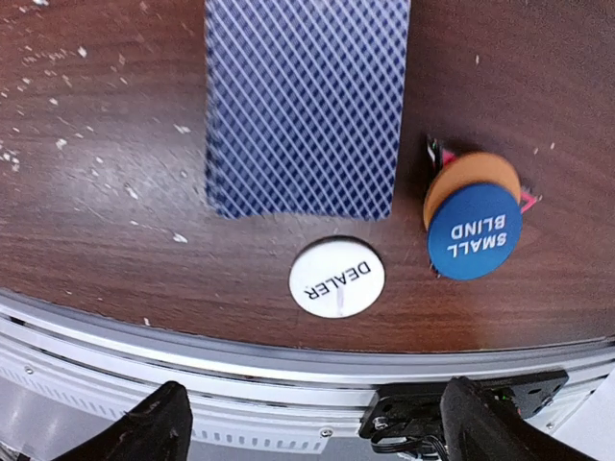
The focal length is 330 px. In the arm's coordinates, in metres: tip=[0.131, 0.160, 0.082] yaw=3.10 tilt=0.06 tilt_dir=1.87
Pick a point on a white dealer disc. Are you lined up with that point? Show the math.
White dealer disc: at (336, 280)
Where the gripper would land: (312, 272)
Gap right in the image ~ 0.012 m
Gap up in the image ~ -0.004 m
Image right, in the arm's axes = (cos(yaw), sin(yaw)) = (cos(3.10), sin(3.10)) = (-0.999, 0.042)
Image up, in the arm's axes = (-sin(yaw), cos(yaw)) = (-0.042, -0.999)
Move = gap right * image right + gap up * image up = 0.012 * (-0.999, 0.042) + (-0.004) * (-0.042, -0.999) = (-0.012, 0.005) m
Goal = tip + move = (0.131, 0.160) + (-0.012, 0.005) = (0.119, 0.165) m
Distance to move = sqrt((-0.012)**2 + 0.005**2) = 0.013 m
Lined up (within 0.02 m)? 0.013 < 0.02, so yes
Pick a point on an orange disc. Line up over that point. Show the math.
Orange disc: at (477, 167)
Where the gripper would land: (312, 272)
Gap right in the image ~ 0.070 m
Gap up in the image ~ 0.057 m
Image right, in the arm's axes = (cos(yaw), sin(yaw)) = (cos(3.10), sin(3.10)) = (-0.999, 0.042)
Image up, in the arm's axes = (-sin(yaw), cos(yaw)) = (-0.042, -0.999)
Move = gap right * image right + gap up * image up = 0.070 * (-0.999, 0.042) + 0.057 * (-0.042, -0.999) = (-0.072, -0.054) m
Goal = tip + move = (0.131, 0.160) + (-0.072, -0.054) = (0.059, 0.106) m
Distance to move = sqrt((-0.072)**2 + (-0.054)**2) = 0.090 m
Lined up before moving (within 0.02 m)? 0.090 >= 0.02, so no
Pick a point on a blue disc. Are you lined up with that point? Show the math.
Blue disc: at (475, 228)
Where the gripper would land: (312, 272)
Gap right in the image ~ 0.072 m
Gap up in the image ~ 0.030 m
Image right, in the arm's axes = (cos(yaw), sin(yaw)) = (cos(3.10), sin(3.10)) = (-0.999, 0.042)
Image up, in the arm's axes = (-sin(yaw), cos(yaw)) = (-0.042, -0.999)
Move = gap right * image right + gap up * image up = 0.072 * (-0.999, 0.042) + 0.030 * (-0.042, -0.999) = (-0.073, -0.027) m
Goal = tip + move = (0.131, 0.160) + (-0.073, -0.027) = (0.058, 0.133) m
Distance to move = sqrt((-0.073)**2 + (-0.027)**2) = 0.078 m
Lined up (within 0.02 m)? 0.078 >= 0.02, so no
